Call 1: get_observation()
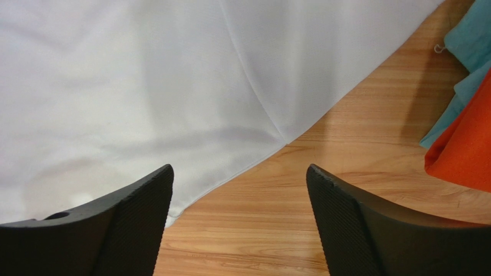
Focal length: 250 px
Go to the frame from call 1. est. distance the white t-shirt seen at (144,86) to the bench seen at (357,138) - 173 millimeters
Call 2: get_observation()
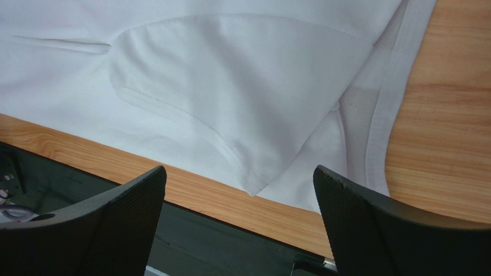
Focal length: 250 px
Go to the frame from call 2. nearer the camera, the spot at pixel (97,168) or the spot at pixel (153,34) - the spot at pixel (153,34)
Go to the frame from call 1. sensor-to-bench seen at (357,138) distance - 189 millimeters
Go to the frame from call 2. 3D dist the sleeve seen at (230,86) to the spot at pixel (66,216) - 148 millimeters
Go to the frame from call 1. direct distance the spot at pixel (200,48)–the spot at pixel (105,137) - 121 millimeters
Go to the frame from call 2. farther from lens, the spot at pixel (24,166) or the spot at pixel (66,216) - the spot at pixel (24,166)
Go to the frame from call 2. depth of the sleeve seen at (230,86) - 199 millimeters
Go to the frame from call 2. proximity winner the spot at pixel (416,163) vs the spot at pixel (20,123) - the spot at pixel (416,163)
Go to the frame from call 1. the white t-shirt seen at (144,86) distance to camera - 200 millimeters
